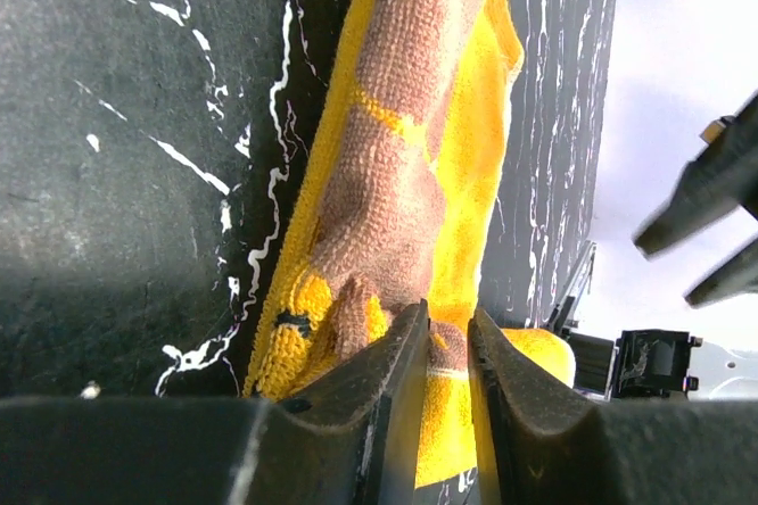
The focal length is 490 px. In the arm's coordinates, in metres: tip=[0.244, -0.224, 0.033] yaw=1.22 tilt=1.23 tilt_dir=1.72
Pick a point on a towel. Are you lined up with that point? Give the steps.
Towel: at (382, 249)
Spot straight below the gripper: (373, 304)
Gap right in the picture ~ -0.028 m
Gap up in the picture ~ 0.033 m
Picture right, in the arm's axes = (cos(yaw), sin(yaw)) = (cos(1.22), sin(1.22)) = (0.344, 0.939)
Picture up, in the arm's axes = (-sin(yaw), cos(yaw)) = (-0.939, 0.344)
Move = gap right * picture right + gap up * picture up = -0.028 * (0.344, 0.939) + 0.033 * (-0.939, 0.344) = (-0.041, -0.015) m
Goal = tip + move = (0.244, -0.224) + (-0.041, -0.015) = (0.203, -0.239) m
Distance to move = sqrt((-0.041)**2 + (-0.015)**2) = 0.044 m
Lined up (within 0.02 m)? 0.044 >= 0.02, so no
